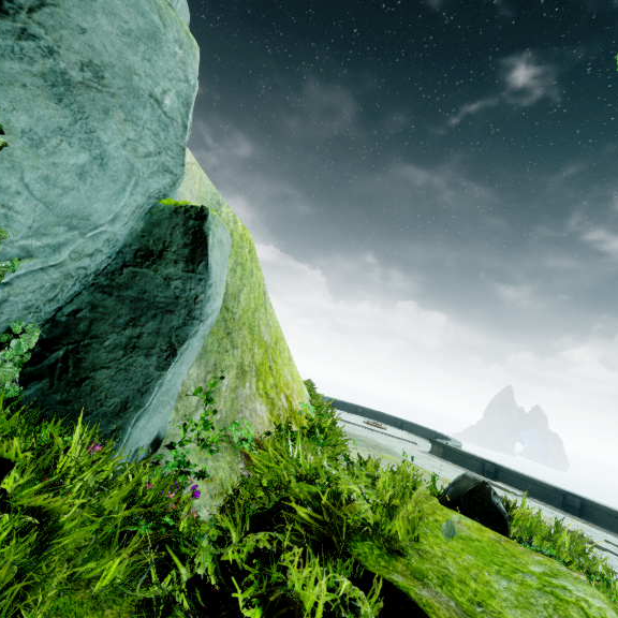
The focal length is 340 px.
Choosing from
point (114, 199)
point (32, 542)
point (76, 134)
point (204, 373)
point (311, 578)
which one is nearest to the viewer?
point (311, 578)

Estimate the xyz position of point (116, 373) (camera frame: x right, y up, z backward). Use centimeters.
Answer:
(-182, -61, -329)

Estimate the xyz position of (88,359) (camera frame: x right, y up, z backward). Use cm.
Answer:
(-202, -46, -320)

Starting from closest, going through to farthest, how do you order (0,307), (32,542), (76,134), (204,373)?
(32,542) < (0,307) < (76,134) < (204,373)

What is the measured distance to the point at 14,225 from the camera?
2.56m

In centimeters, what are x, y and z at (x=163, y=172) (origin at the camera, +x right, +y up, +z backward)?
(-154, 146, -363)

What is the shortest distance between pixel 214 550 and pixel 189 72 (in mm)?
4183

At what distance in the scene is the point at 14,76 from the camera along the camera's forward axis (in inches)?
97.4

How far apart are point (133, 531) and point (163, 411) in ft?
4.13

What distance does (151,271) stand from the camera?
3.55 m

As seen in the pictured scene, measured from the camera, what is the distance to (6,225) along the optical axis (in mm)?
2520

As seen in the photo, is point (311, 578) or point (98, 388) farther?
point (98, 388)

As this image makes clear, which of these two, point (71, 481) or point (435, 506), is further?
point (435, 506)

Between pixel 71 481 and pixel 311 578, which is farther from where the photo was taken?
pixel 71 481

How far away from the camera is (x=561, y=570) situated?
2792 mm

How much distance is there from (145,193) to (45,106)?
1011mm

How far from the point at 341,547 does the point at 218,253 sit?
3141mm

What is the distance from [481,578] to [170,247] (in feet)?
12.8

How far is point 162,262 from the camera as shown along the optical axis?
3622 millimetres

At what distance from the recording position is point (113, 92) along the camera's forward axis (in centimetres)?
299

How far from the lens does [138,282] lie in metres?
3.48

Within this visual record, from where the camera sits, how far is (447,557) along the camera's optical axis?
100 inches

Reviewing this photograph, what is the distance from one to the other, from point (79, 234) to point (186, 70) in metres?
2.04
